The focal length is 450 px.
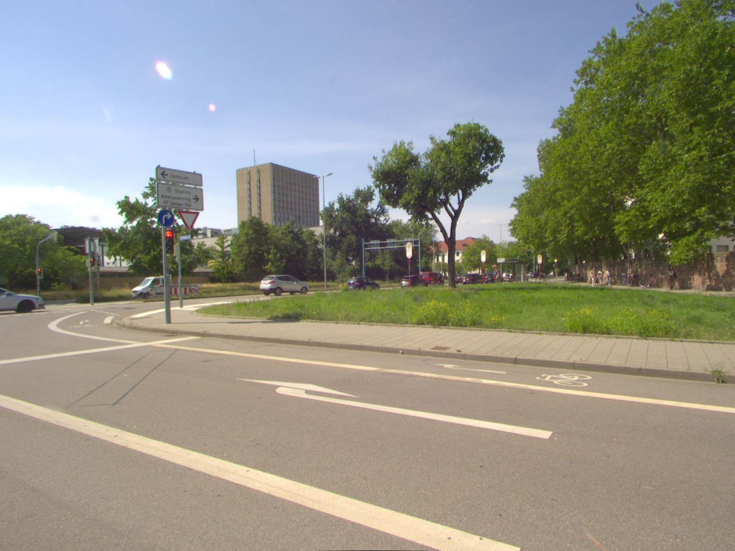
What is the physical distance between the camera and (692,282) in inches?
1206

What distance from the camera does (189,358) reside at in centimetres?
929

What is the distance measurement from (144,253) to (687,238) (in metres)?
54.3

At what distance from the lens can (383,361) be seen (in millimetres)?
8875

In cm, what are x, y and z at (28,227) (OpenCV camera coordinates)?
(-3266, -441, 4389)

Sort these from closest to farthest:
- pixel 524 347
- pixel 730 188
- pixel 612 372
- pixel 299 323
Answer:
1. pixel 612 372
2. pixel 524 347
3. pixel 299 323
4. pixel 730 188

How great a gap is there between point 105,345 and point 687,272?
115ft

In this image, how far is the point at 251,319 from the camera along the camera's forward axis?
16.1 meters

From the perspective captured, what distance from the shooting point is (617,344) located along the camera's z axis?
30.6 ft

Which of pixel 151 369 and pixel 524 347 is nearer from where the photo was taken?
pixel 151 369

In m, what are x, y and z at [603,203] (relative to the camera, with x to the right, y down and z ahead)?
(17.58, -5.16, 33.40)

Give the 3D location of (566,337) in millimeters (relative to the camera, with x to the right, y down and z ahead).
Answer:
(4611, 1390, 10389)

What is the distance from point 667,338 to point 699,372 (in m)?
2.92

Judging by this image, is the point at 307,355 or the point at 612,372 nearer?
the point at 612,372

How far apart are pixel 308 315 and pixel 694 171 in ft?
70.3

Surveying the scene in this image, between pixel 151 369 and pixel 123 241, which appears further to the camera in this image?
pixel 123 241

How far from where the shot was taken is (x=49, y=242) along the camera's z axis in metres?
43.6

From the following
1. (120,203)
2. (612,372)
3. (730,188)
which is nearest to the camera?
(612,372)

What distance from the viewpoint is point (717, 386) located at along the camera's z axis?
6.51 meters

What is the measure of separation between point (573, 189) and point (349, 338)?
32183mm

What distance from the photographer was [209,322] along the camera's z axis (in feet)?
51.8

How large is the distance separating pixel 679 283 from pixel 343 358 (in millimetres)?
32363

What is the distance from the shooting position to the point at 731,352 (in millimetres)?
8254
